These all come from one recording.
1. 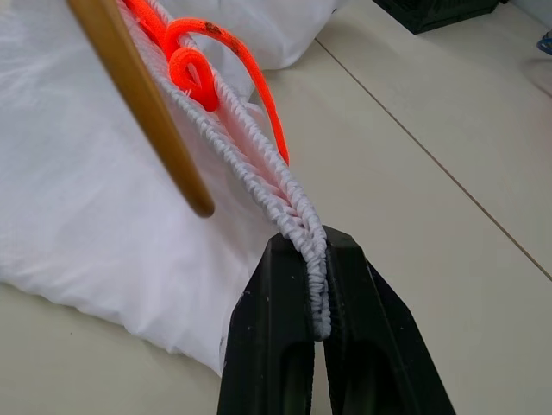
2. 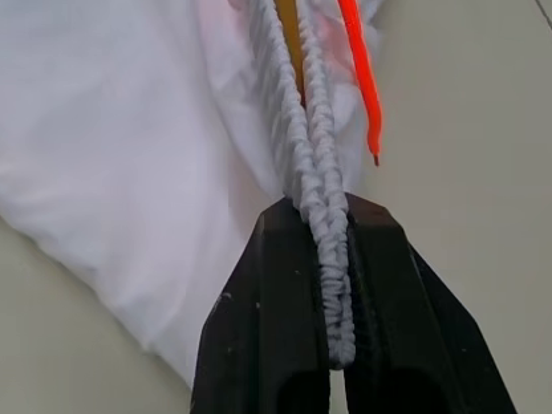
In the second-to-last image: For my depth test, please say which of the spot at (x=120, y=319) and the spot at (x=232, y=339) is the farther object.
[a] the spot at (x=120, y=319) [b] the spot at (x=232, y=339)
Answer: a
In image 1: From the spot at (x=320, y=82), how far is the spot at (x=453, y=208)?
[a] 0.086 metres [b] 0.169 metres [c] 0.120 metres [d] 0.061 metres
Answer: b
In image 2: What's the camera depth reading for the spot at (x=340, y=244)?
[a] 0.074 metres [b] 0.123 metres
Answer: a
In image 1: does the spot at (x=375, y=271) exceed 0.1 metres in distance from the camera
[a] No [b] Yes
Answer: a
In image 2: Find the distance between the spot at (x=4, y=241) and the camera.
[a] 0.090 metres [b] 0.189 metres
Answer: b
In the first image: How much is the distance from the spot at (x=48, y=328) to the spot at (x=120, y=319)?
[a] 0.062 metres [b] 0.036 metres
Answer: b
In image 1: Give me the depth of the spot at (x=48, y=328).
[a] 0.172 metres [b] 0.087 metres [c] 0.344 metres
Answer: a
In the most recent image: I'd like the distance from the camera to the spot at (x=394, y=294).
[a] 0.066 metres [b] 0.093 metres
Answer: a
